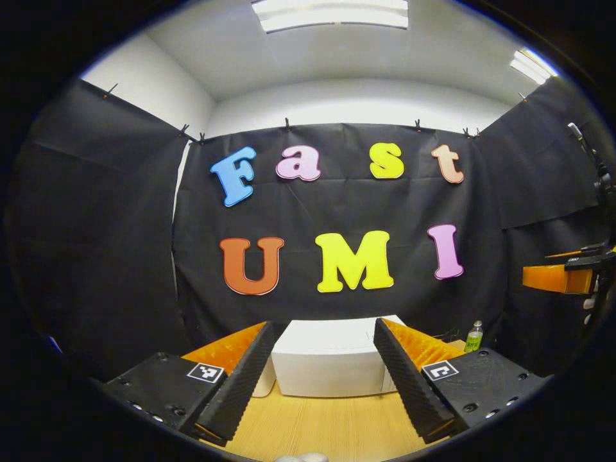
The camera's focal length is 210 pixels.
The distance of the microwave seen at <332, 359> from pixel <316, 294> is about 446 millimeters.
The distance of pixel <481, 201> from pixel <270, 169> is about 1122 millimeters.
The distance of pixel <466, 140> from pixel <377, 202> is about 841 millimeters.
The distance of pixel <326, 118> from pixel <237, 328> is about 1367 millimeters.
Pixel <316, 294> has a depth from the camera of 847 millimeters.
From where the picture was taken, the microwave seen at <332, 359> is about 403 millimeters away.
The range from the camera to pixel <466, 140> is 891 millimeters.
